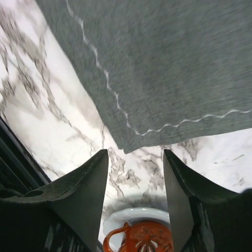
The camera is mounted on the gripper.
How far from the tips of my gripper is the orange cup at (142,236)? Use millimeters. approximately 182 millimeters
